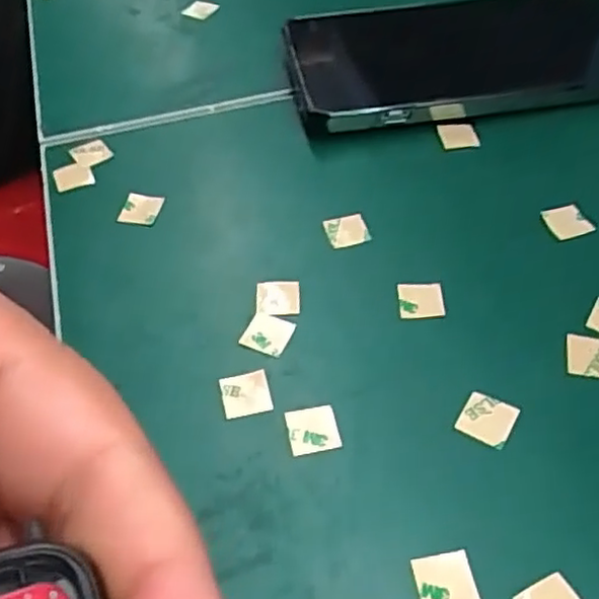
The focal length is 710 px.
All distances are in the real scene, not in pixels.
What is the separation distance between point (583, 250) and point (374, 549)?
0.455 ft

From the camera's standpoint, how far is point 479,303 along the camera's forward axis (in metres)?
0.248

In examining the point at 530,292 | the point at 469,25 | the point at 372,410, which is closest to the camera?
the point at 372,410

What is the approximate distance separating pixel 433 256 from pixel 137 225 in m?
0.116

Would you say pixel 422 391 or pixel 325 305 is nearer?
pixel 422 391

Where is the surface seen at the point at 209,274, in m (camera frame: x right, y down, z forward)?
(-0.034, -0.009, 0.263)

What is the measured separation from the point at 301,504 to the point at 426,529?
0.118ft

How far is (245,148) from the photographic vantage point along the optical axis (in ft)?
1.013

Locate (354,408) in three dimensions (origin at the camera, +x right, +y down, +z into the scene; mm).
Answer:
(17, 35, 224)

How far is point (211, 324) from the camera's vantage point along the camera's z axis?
24.5 cm

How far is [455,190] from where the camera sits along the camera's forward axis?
280 mm

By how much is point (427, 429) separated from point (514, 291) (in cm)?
6.5

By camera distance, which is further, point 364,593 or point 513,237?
point 513,237

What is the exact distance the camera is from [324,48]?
364 millimetres

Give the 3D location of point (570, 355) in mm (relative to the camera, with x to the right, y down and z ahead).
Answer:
(88, 18, 231)

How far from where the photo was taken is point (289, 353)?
23.8 cm

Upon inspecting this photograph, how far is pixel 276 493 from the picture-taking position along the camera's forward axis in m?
0.207

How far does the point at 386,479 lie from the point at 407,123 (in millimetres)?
164

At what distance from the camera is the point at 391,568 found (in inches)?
7.54

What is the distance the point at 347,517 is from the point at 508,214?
5.42 inches

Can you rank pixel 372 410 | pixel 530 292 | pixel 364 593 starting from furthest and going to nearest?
pixel 530 292
pixel 372 410
pixel 364 593

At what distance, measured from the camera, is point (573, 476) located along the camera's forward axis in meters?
0.207
